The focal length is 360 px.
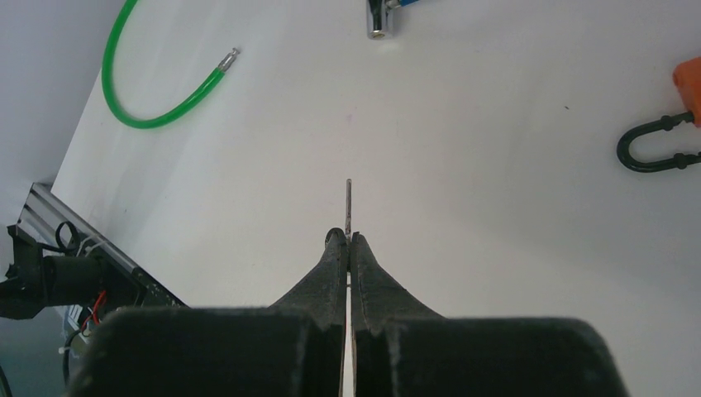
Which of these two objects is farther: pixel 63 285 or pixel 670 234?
pixel 63 285

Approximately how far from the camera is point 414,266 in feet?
0.961

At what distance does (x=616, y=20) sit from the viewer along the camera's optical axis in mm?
257

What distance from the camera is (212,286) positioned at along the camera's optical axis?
0.392 m

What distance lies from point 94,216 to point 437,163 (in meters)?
0.520

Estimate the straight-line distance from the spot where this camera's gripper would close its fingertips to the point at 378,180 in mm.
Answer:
178

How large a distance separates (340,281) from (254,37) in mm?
428

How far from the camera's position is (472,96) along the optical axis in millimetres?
297

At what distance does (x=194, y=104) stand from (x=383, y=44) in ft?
0.874

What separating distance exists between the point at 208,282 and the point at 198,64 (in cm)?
29.2

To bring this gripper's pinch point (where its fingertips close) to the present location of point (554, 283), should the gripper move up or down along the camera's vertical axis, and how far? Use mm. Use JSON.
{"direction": "down", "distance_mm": 42}

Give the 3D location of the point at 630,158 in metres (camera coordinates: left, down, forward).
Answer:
(-0.184, -0.027, 0.234)

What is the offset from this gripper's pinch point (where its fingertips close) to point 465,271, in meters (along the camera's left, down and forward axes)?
(-0.088, 0.039, 0.124)

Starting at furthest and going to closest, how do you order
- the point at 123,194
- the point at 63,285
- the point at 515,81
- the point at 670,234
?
the point at 123,194, the point at 63,285, the point at 515,81, the point at 670,234

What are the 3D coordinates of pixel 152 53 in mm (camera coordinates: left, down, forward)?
(310, -224, 544)

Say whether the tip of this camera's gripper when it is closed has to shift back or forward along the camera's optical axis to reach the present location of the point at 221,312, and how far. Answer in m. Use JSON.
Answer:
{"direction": "back", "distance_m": 0.115}

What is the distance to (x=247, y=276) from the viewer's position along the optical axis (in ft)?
1.223

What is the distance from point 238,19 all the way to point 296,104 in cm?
17.4

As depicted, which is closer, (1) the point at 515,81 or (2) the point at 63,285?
(1) the point at 515,81

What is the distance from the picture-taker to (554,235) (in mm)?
250

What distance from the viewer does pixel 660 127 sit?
0.228 m

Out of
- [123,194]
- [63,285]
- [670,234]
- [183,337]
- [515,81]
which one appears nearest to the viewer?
[183,337]

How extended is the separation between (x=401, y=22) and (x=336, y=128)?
0.392 ft

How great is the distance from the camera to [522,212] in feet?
0.863

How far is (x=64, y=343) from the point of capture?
49.7 centimetres

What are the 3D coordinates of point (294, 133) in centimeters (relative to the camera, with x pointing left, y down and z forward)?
(6.3, -6.9, 38.0)

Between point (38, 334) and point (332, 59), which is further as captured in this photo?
point (38, 334)
